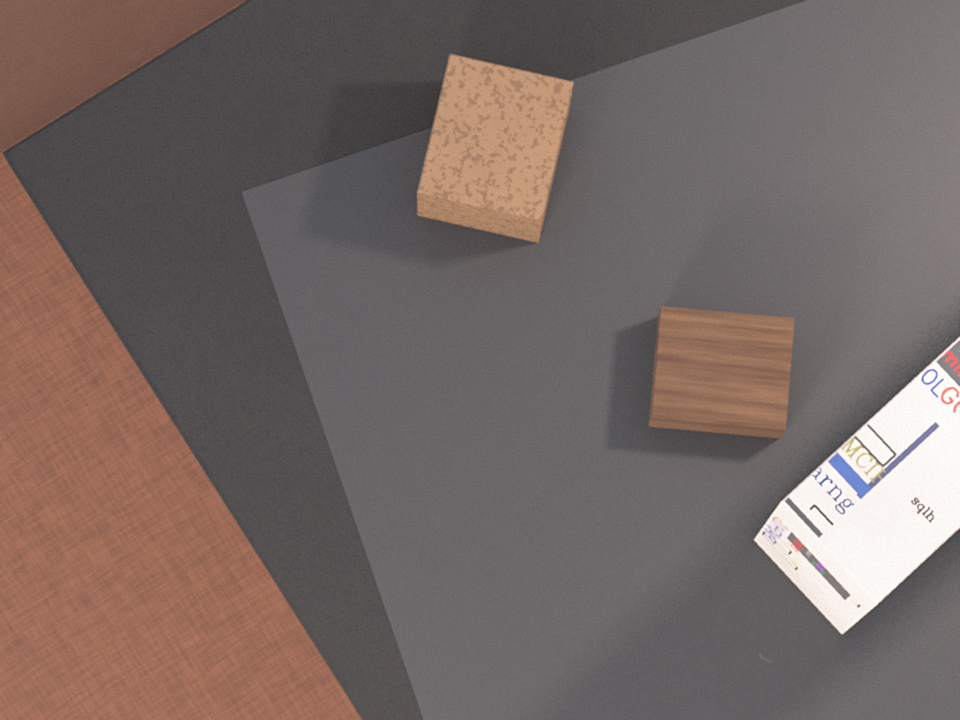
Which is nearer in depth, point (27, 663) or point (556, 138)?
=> Point (556, 138).
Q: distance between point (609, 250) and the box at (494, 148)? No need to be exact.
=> About 0.1 meters.
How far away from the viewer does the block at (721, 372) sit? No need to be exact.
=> About 2.0 meters.
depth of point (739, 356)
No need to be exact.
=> About 2.0 meters.
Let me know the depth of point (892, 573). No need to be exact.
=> About 1.8 meters.
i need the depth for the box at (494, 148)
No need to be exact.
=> About 2.0 meters.
